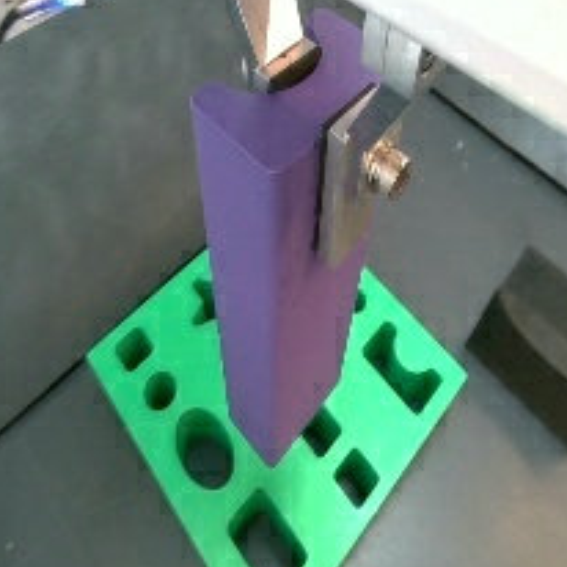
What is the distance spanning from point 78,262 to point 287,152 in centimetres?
33.8

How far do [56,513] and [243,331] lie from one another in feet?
0.904

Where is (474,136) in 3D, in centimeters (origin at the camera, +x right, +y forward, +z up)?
(25.5, 57.6, 14.7)

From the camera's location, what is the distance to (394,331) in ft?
1.262

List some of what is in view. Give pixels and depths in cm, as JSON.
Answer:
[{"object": "green board", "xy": [210, 494], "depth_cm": 31.2}, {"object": "tall purple column", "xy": [276, 262], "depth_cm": 13.6}]

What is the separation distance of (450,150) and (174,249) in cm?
36.2

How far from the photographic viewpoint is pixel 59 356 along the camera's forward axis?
39.3 cm

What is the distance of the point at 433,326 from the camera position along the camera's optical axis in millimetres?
441

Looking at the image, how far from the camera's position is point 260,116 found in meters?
0.127

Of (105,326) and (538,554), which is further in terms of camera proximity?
(105,326)

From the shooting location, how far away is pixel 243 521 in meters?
0.334

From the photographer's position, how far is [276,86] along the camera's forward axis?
0.133m

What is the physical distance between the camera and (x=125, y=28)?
0.412 meters

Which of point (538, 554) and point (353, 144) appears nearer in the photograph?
point (353, 144)

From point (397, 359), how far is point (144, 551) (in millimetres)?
239

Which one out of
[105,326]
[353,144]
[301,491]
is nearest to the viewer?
[353,144]

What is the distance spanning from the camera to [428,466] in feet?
1.233

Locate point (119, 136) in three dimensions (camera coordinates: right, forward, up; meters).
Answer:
(-0.156, 0.413, 0.105)
